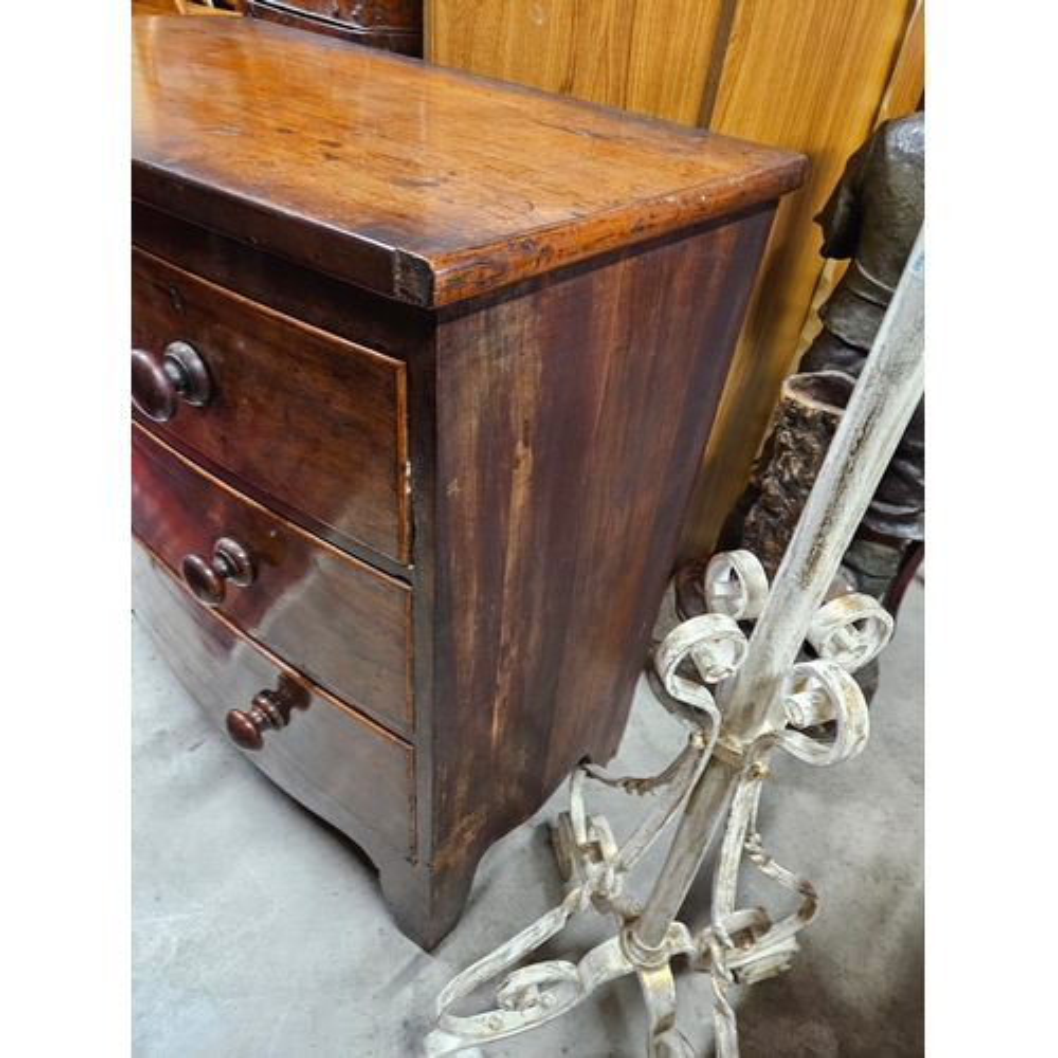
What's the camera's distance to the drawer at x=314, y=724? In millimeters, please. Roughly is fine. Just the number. 1178
